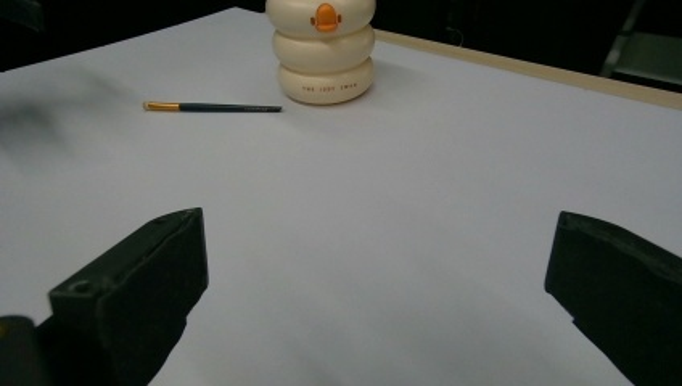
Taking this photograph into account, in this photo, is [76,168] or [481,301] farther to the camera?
[76,168]

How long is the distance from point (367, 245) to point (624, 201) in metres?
0.177

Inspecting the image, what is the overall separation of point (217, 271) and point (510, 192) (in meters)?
0.203

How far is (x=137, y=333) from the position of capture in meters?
0.063

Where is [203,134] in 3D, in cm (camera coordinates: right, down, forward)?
(-12.8, -5.5, 32.7)

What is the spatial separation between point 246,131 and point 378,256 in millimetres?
187

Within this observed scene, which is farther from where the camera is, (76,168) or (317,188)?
(76,168)

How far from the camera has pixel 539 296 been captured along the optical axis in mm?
185

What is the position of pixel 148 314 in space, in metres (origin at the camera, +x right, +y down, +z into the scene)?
(-0.036, 0.023, 0.066)

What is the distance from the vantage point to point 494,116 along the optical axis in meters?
0.323

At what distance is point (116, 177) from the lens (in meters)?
0.285

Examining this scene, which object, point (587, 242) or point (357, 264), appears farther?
point (357, 264)

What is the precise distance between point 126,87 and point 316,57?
0.842 ft

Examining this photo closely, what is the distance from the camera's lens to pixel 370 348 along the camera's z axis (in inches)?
6.68

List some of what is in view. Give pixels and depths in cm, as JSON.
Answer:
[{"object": "brush", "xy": [211, 105], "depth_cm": 36.0}, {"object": "holder", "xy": [324, 52], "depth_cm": 31.6}]

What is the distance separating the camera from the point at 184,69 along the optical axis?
1.468ft

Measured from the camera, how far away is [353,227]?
0.229 metres

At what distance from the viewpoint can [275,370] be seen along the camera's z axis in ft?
0.538
